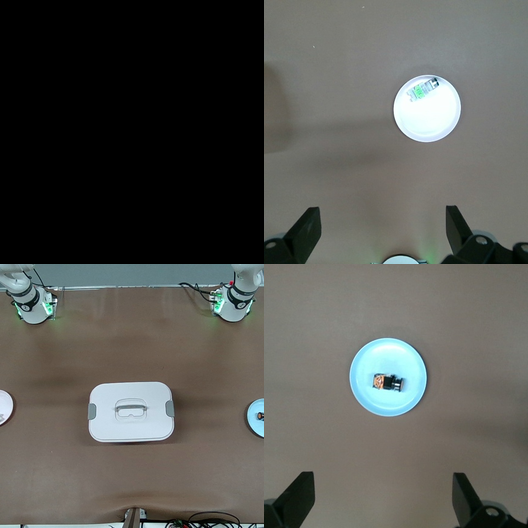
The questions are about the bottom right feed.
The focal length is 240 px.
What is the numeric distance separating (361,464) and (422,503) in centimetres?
19.1

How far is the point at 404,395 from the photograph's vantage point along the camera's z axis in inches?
22.34

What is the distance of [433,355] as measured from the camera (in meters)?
0.545

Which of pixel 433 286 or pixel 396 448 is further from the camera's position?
pixel 396 448

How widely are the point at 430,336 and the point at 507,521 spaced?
481 millimetres

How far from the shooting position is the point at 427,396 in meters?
0.565

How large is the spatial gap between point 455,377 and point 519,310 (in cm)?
19.5

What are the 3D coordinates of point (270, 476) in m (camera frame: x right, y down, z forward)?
(-0.368, 0.235, 0.686)

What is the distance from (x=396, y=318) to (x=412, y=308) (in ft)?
0.135

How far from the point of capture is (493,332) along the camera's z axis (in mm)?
514

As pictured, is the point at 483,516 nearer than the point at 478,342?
Yes

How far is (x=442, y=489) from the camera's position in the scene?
1.970 ft

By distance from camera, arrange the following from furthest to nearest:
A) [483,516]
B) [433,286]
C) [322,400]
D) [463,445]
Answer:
[322,400] → [463,445] → [433,286] → [483,516]

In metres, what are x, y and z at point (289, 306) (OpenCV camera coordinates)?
(-0.266, -0.224, 0.584)

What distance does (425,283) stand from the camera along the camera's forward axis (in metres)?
0.520

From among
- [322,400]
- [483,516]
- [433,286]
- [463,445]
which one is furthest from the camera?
[322,400]

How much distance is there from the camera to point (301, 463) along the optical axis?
659 mm

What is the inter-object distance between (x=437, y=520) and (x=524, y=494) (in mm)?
229

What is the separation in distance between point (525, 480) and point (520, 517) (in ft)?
0.339

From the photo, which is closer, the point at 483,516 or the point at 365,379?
the point at 483,516

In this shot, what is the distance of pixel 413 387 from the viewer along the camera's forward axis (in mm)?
559

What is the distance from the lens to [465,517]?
12.1 centimetres

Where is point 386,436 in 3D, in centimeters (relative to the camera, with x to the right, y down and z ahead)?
(-2.4, 10.5, 60.1)
